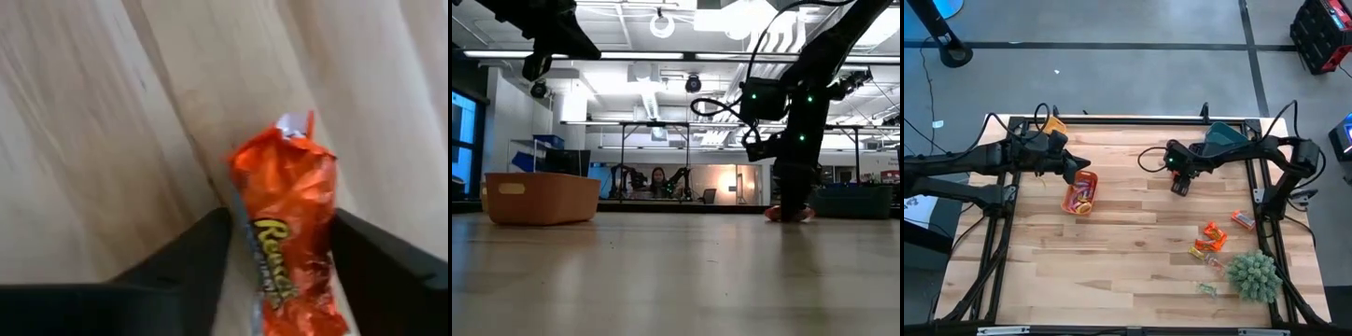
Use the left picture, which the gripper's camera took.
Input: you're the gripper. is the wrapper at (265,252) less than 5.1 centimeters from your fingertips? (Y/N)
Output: Y
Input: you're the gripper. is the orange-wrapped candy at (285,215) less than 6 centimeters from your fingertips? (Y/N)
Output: Y
